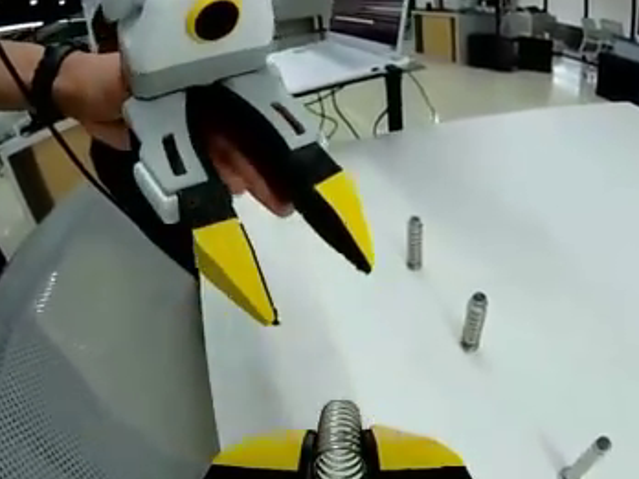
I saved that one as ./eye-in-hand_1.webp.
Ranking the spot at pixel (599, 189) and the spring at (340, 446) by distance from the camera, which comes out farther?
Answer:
the spot at pixel (599, 189)
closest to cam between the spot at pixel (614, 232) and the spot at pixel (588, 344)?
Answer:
the spot at pixel (588, 344)
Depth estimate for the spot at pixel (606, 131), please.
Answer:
65.9 centimetres
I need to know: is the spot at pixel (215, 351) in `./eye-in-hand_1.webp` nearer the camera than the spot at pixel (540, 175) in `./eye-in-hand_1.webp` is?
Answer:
yep
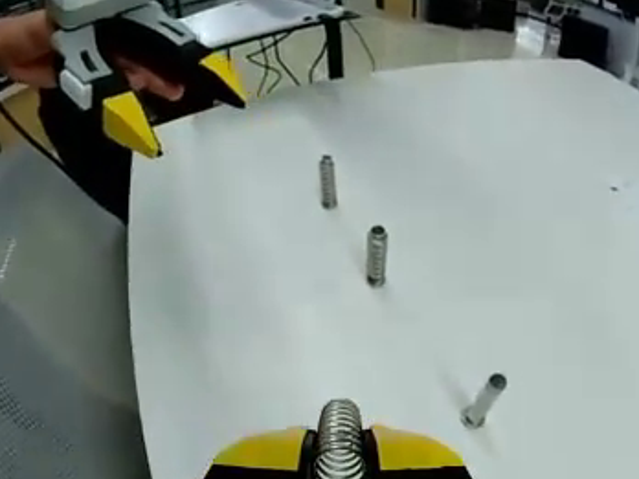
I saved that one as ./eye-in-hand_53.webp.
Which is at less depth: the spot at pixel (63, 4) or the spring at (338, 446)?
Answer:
the spring at (338, 446)
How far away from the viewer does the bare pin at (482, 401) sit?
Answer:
20.4 centimetres
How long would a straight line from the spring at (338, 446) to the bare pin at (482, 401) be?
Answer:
13.6 centimetres
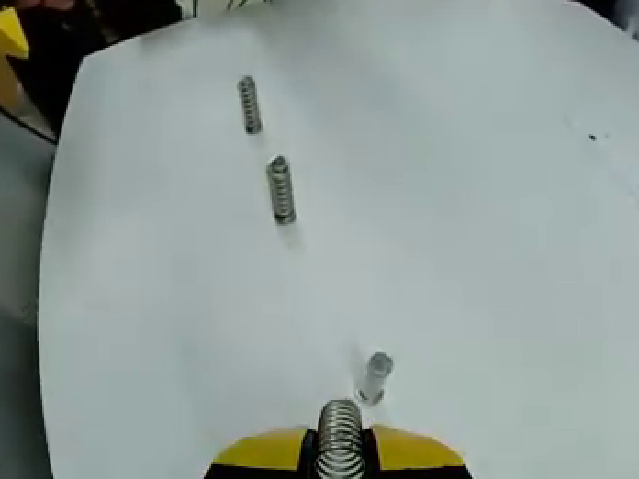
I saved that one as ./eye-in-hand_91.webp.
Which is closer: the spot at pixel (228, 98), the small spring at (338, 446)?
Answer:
the small spring at (338, 446)
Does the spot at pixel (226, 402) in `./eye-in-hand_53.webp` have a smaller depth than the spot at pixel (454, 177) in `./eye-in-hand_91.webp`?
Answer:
yep
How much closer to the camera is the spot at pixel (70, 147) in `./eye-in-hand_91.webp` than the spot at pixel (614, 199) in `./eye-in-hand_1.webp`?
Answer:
8.3 centimetres
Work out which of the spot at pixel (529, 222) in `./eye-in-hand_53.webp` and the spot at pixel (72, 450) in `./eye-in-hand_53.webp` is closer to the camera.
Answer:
the spot at pixel (72, 450) in `./eye-in-hand_53.webp`
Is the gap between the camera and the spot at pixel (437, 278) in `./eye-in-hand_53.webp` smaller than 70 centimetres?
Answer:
yep
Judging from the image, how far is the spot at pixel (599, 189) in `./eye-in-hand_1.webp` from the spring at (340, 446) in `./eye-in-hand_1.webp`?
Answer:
57.0 centimetres
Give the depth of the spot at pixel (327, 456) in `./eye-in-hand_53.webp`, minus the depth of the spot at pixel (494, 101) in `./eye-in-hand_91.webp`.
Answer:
-28.8 centimetres
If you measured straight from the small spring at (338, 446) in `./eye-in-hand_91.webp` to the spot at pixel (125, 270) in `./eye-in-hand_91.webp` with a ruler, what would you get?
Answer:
22.8 centimetres
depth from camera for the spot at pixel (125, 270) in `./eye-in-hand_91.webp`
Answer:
27.0 centimetres
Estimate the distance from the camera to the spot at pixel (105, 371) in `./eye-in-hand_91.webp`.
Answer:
22.3 centimetres
